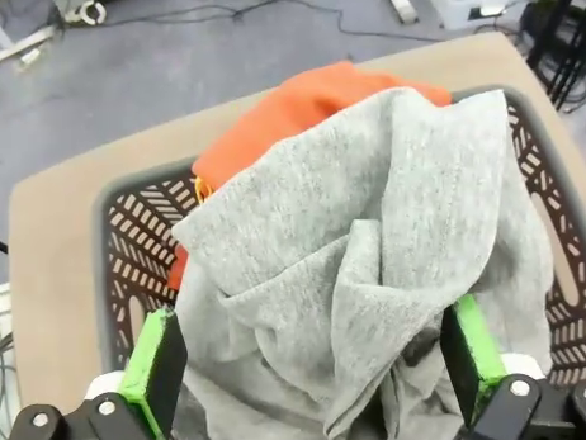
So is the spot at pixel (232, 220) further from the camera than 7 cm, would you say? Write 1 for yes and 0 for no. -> 1
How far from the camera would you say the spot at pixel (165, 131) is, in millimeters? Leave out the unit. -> 469
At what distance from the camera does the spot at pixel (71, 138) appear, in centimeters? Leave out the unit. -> 160.8
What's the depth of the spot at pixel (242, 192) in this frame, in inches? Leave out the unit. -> 6.1
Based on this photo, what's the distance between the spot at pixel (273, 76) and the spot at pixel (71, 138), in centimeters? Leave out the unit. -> 80.0
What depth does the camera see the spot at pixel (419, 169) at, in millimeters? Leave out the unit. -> 138
